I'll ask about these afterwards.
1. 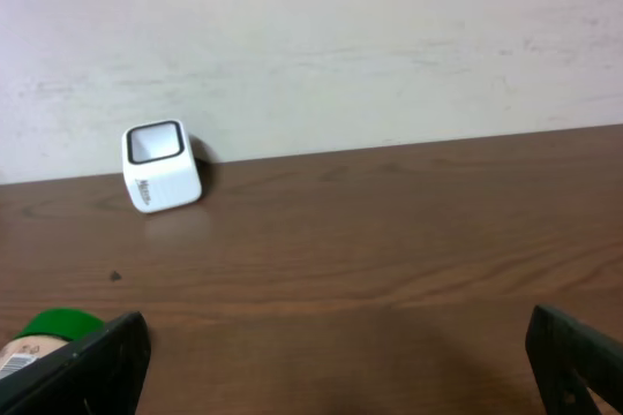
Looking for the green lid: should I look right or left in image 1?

left

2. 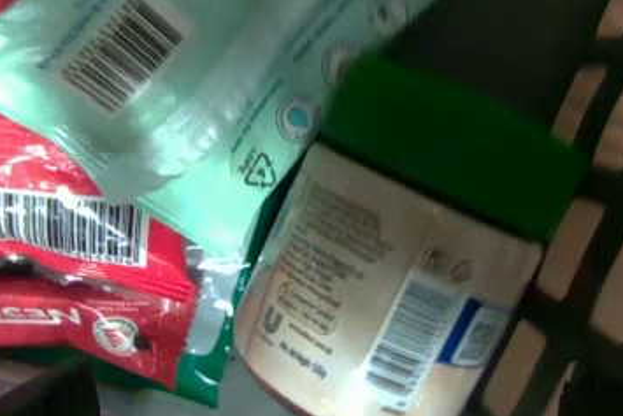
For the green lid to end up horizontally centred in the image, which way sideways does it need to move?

left

